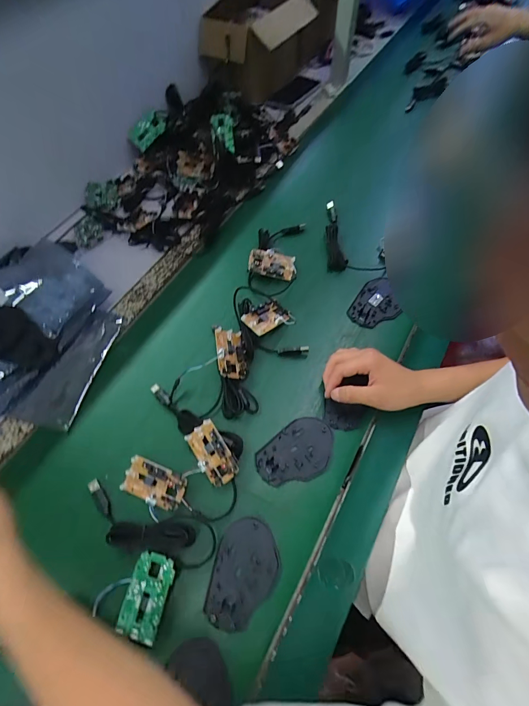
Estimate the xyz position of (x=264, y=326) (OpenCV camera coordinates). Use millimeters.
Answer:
(0, -41, 534)

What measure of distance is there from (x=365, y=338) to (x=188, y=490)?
345 mm

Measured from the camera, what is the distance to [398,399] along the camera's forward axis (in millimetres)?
439

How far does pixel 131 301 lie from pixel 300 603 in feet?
1.65

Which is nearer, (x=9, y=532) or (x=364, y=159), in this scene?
(x=9, y=532)

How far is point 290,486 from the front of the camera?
437mm

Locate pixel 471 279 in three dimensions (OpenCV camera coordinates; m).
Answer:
(0.701, -0.248, 1.159)

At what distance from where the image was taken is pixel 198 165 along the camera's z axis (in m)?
0.71

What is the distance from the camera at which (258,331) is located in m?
0.53

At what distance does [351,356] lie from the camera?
0.46 meters

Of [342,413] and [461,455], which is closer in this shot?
[461,455]

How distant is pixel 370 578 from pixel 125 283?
24.36 inches

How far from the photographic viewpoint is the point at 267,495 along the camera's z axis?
0.43 metres

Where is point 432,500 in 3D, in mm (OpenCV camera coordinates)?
(186, 163, 377)

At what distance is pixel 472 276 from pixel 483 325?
0.558ft

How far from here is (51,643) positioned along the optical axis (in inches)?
10.82

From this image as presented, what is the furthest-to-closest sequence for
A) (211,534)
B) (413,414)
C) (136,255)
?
1. (136,255)
2. (413,414)
3. (211,534)

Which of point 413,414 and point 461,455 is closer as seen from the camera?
point 461,455

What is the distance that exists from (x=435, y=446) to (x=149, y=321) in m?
0.46

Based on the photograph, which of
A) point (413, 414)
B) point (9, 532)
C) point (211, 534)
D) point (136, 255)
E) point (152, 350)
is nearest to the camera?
point (9, 532)

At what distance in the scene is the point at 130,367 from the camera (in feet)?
1.77

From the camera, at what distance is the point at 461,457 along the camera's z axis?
1.074 ft

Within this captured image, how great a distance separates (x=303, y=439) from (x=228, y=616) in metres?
0.21
